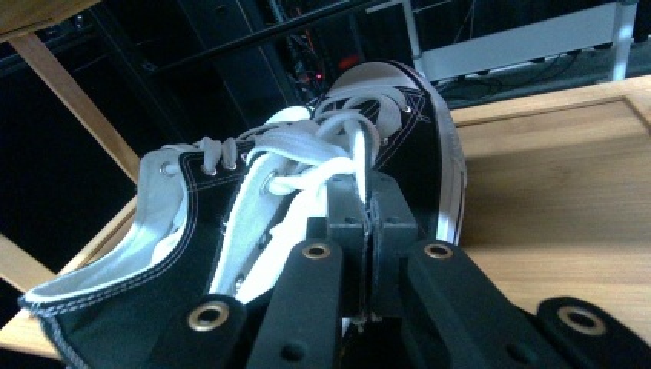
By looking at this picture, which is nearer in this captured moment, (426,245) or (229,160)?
(426,245)

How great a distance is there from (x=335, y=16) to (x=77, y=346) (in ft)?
3.804

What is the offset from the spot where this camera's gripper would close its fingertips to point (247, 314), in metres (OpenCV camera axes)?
(-0.022, 0.017, -0.053)

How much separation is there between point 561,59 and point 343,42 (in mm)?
1143

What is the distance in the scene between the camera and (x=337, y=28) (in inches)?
62.09

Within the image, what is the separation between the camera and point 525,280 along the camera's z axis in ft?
0.485

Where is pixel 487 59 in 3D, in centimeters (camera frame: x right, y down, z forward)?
(72.3, -55.6, 147.7)

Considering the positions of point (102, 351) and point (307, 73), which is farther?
point (307, 73)

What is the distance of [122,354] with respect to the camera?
0.440ft

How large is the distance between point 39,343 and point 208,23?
4.475 ft

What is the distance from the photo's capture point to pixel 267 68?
1318 mm

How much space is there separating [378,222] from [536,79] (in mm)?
2019

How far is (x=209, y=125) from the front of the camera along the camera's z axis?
1.492 m

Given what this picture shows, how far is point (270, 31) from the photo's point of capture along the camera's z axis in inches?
46.24

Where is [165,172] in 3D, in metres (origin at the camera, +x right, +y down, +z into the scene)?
(-0.096, -0.007, 0.201)

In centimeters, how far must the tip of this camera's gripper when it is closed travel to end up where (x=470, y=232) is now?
9.9

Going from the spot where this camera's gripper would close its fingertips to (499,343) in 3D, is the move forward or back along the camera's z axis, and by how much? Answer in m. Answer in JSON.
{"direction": "back", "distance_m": 0.063}

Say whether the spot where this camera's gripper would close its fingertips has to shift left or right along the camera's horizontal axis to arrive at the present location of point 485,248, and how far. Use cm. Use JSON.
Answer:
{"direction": "right", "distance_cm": 7.3}

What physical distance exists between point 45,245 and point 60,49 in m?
0.635

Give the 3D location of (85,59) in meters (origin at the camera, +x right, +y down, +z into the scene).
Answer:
(-0.834, -0.434, 1.151)

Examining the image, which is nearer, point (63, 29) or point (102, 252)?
point (102, 252)

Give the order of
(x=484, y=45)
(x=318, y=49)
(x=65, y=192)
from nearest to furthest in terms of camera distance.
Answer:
1. (x=65, y=192)
2. (x=484, y=45)
3. (x=318, y=49)

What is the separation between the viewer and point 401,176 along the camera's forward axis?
0.451 feet

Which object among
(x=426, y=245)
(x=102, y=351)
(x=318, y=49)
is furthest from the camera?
(x=318, y=49)

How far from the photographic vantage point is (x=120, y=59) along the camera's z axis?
1203 millimetres

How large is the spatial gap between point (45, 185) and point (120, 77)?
48.0 centimetres

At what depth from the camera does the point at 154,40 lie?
4.231ft
